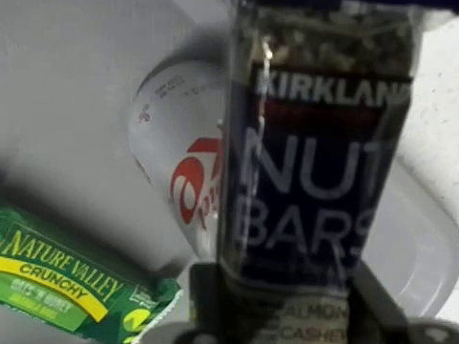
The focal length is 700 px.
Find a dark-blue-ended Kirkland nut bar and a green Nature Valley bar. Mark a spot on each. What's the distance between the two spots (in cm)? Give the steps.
Dark-blue-ended Kirkland nut bar: at (315, 155), depth ≈ 12.9 cm
Green Nature Valley bar: at (43, 272), depth ≈ 30.4 cm
Gap across the image ≈ 8.4 cm
Depth gap = 30.4 - 12.9 = 17.5 cm
Total distance = sqrt(gap across the image^2 + depth gap^2) = sqrt(8.4^2 + 17.5^2) = 19.4 cm
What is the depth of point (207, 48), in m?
0.294
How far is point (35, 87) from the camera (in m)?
0.281
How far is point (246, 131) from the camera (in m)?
0.131
